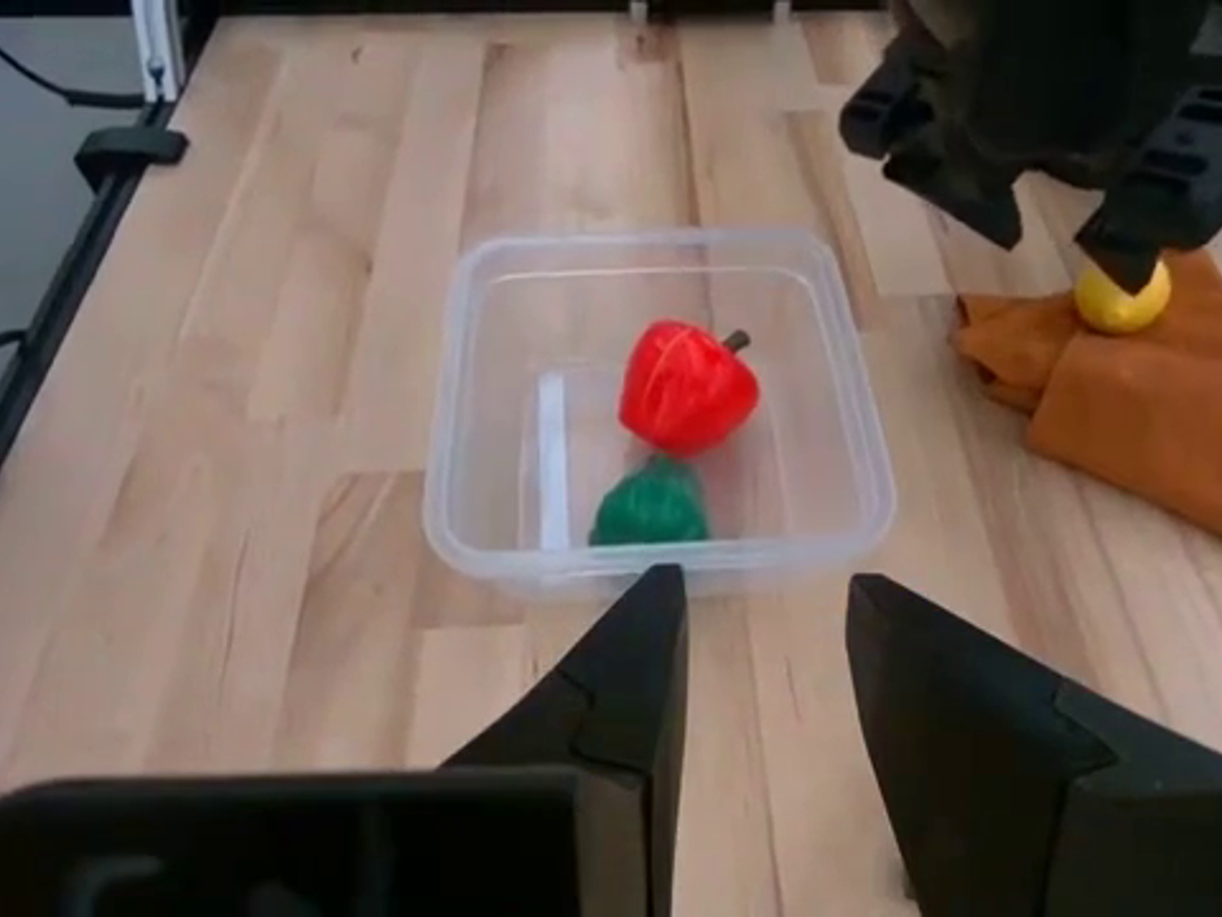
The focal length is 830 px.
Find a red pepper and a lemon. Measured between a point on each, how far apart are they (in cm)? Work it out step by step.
Red pepper: pixel (688, 406), depth ≈ 35.4 cm
Lemon: pixel (1118, 314), depth ≈ 41.2 cm
Offset across the image ≈ 22.2 cm
Depth offset = 41.2 − 35.4 = 5.8 cm
Distance = √(offset across the image² + depth offset²) = √(22.2² + 5.8²) = 22.9 cm
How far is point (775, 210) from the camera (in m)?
0.494
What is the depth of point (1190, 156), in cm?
27.2
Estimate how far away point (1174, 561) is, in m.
0.366
